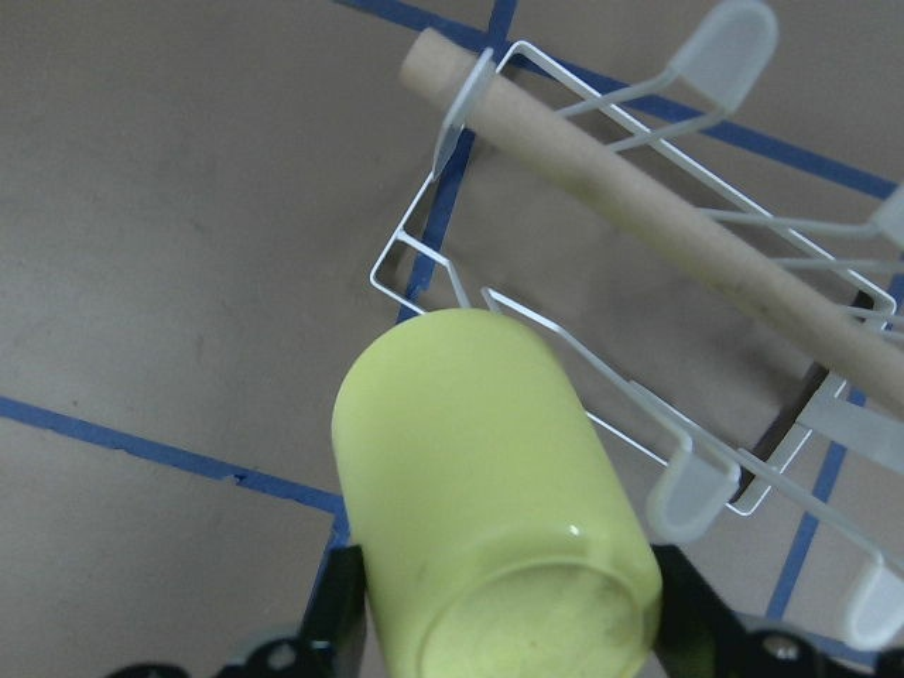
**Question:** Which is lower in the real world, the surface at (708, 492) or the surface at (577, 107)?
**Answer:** the surface at (577, 107)

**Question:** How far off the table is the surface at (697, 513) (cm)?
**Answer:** 14.5 cm

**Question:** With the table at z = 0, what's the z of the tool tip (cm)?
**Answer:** 17.1 cm

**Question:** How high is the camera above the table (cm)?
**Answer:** 32.1 cm

